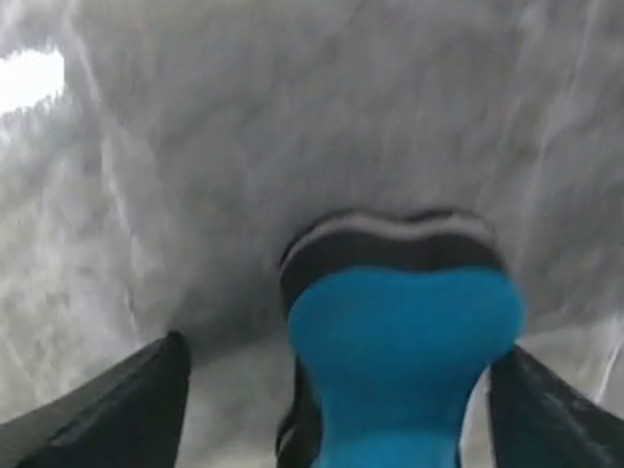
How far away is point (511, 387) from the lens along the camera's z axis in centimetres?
12.1

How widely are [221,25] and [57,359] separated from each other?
0.243ft

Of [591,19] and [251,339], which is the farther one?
[251,339]

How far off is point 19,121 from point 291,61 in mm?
43

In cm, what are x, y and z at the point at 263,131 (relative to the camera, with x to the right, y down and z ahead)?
(-0.8, -1.7, 12.8)

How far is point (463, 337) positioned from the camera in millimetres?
124

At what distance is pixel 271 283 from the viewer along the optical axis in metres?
0.14

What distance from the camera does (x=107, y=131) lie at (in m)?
0.13

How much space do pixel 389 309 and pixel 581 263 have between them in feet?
0.15

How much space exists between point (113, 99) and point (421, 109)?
0.05 m

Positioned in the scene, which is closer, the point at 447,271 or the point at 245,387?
the point at 447,271

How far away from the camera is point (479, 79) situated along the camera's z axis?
4.91 inches

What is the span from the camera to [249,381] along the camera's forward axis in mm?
159

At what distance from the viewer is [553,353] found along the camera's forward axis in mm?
159

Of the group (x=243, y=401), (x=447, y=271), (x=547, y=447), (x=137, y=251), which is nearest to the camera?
(x=547, y=447)

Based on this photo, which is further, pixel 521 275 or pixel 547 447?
pixel 521 275

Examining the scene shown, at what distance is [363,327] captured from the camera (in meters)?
0.12

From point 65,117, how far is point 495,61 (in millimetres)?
68

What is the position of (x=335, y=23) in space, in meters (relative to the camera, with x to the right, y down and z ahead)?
(0.004, -0.032, 0.119)

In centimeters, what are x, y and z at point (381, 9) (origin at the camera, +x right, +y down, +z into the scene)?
(1.0, -3.4, 11.8)

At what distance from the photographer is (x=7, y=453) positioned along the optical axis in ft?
0.29

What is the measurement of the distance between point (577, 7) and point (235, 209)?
0.06m

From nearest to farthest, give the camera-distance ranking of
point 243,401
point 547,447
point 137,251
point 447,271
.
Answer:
point 547,447 → point 447,271 → point 137,251 → point 243,401
